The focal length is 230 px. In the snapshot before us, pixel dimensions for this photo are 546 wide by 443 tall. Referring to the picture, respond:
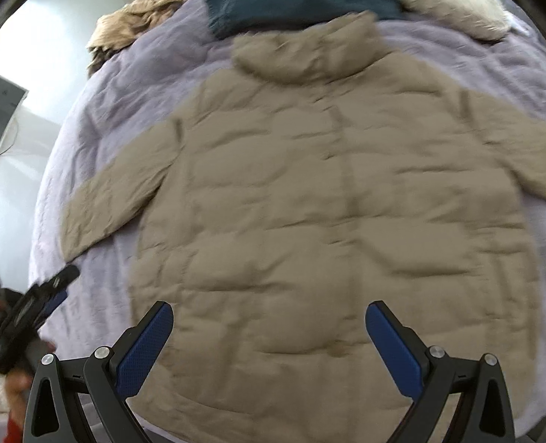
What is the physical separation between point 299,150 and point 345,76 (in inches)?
6.02

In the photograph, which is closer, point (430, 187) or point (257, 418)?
point (257, 418)

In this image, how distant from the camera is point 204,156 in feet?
0.907

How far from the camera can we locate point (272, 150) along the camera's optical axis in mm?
260

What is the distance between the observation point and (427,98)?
0.682ft

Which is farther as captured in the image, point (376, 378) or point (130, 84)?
point (130, 84)

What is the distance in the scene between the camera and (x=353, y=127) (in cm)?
23.1

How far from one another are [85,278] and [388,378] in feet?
1.800

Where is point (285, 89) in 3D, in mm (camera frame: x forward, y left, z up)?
(285, -18, 193)

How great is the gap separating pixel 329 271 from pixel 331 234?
35mm

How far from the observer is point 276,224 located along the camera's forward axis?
0.226 m

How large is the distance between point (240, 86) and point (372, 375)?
393mm

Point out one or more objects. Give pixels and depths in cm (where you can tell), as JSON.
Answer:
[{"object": "striped tan garment", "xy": [138, 18]}, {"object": "tan quilted puffer coat", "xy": [341, 215], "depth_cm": 21.4}]

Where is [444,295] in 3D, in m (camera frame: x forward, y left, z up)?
(0.159, -0.165, -0.067)

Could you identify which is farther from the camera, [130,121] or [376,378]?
[130,121]

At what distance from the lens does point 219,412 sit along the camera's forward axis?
16.8 cm

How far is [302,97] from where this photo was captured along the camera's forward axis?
0.892 feet

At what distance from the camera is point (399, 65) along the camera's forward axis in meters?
0.226
